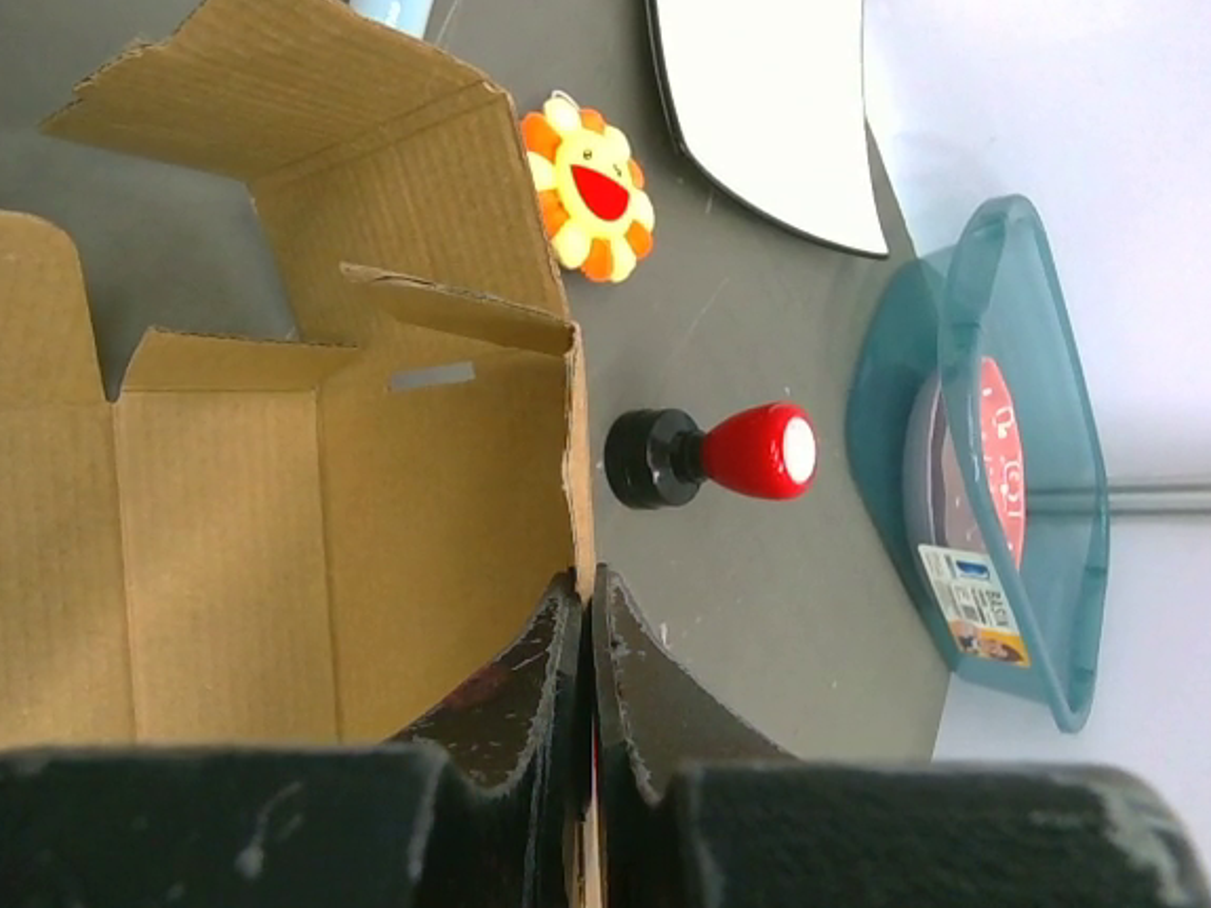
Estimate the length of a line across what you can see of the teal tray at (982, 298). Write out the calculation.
Physical size: about 31.6 cm
Edge pixels: (929, 258), (1031, 699)
Size in pixels = sqrt((1031 - 929)^2 + (699 - 258)^2) = 453 px
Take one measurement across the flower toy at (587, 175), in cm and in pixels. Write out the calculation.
Physical size: about 7.0 cm
Edge pixels: (568, 96), (614, 280)
Size in pixels = sqrt((614 - 568)^2 + (280 - 96)^2) = 190 px
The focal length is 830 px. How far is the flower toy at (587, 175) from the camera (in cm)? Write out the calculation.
Distance = focal length * physical size / size in pixels = 830 * 7.0 / 190 = 30.6 cm
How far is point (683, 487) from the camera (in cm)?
32.9
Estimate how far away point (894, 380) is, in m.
0.54
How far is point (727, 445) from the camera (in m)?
0.30
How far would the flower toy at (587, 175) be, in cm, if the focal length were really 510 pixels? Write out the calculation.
Distance = focal length * physical size / size in pixels = 510 * 7.0 / 190 = 18.8 cm
